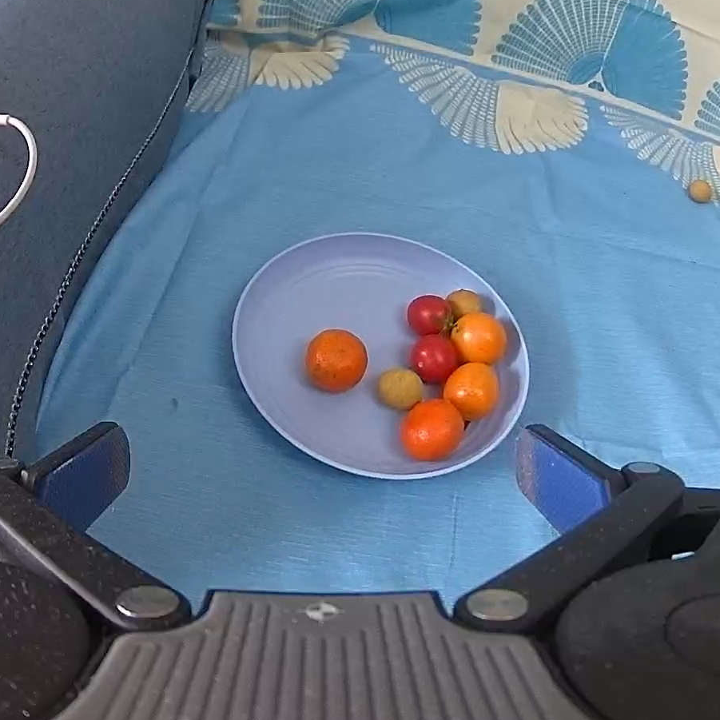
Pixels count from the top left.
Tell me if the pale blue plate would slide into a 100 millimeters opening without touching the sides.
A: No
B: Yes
A
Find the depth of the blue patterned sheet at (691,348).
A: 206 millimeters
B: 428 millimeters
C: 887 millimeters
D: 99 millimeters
B
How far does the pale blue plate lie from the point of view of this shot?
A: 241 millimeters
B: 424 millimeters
B
